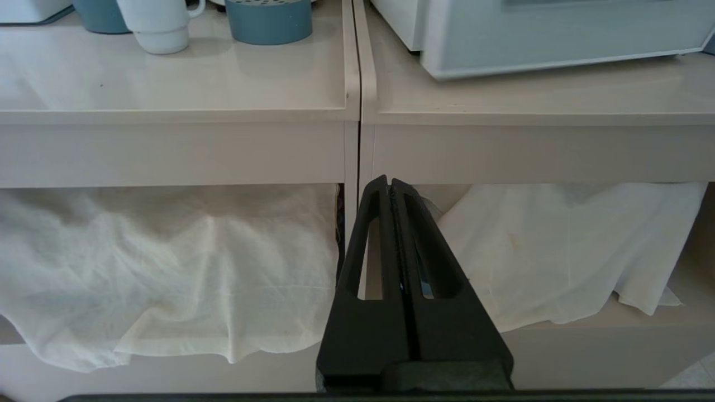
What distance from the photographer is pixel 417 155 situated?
0.412 metres

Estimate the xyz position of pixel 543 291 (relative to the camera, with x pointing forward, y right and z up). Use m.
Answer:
(0.719, 0.367, -0.173)

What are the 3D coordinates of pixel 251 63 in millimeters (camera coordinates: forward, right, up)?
(446, -132, 172)

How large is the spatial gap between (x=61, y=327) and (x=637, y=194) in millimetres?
1079

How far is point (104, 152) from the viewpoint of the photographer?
39.2 centimetres

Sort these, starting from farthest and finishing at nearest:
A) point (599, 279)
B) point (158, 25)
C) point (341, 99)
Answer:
point (599, 279)
point (158, 25)
point (341, 99)

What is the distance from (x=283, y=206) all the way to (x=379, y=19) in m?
0.359

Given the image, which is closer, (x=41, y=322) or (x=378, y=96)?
(x=378, y=96)

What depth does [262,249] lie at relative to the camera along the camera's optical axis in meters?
0.664

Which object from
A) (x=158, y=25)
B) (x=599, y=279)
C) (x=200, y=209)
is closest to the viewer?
(x=158, y=25)

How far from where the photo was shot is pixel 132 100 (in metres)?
0.373

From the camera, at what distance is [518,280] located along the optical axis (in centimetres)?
71.4

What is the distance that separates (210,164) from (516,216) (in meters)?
0.503

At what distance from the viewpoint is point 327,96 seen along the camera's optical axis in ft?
1.264

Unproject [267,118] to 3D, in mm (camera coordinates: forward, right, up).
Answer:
(371, -93, 87)

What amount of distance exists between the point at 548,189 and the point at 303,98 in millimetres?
445

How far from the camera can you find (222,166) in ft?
1.360

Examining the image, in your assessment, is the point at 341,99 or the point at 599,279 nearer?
the point at 341,99

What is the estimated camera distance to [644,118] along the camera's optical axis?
0.387 meters

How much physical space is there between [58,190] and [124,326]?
289 millimetres

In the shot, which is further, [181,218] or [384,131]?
[181,218]

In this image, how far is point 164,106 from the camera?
1.204 ft

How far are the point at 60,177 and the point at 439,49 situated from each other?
0.456 m
